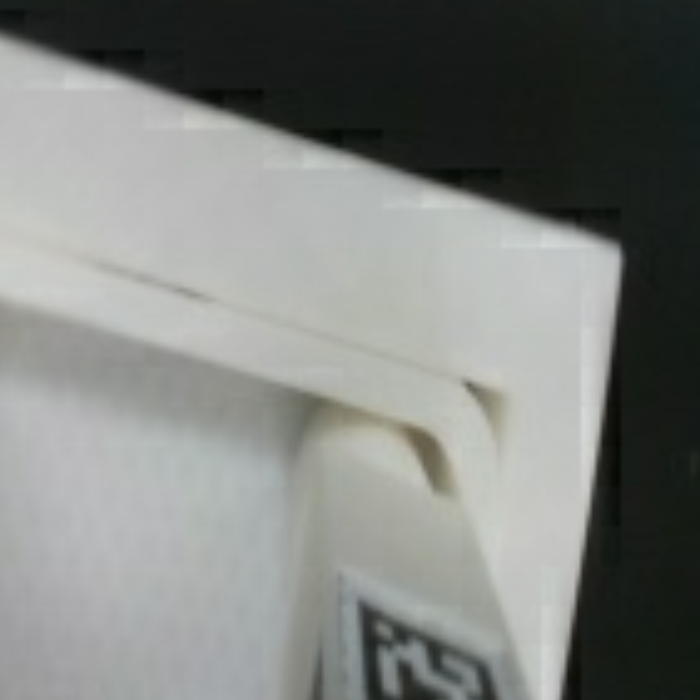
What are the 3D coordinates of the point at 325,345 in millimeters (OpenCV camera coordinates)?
(-5, -1, 160)

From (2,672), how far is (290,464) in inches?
2.92

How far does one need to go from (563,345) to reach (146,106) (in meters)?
0.09

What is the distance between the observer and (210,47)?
0.18 meters

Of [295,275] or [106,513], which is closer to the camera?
[295,275]

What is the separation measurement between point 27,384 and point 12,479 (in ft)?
0.04

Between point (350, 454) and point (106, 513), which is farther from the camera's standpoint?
point (106, 513)

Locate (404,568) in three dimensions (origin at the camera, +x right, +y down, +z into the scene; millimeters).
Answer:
(9, 20, 127)

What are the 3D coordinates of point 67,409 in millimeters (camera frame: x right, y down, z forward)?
(-66, 8, 182)

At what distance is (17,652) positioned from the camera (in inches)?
7.36

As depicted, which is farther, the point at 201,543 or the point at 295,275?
the point at 201,543

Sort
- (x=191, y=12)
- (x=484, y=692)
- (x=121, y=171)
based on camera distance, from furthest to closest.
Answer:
(x=191, y=12) > (x=121, y=171) > (x=484, y=692)

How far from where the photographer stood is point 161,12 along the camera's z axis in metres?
0.18

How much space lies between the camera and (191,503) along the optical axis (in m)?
0.19

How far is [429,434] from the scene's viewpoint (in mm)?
166

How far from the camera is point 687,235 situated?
0.20 meters

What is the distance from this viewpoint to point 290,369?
0.524 ft

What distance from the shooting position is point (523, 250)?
16.2 cm

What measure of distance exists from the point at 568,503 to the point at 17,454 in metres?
0.12

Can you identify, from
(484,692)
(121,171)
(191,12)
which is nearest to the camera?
(484,692)

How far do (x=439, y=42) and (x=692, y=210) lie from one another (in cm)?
6.8

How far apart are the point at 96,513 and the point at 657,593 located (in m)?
0.14

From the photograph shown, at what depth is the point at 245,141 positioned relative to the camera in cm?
15.4
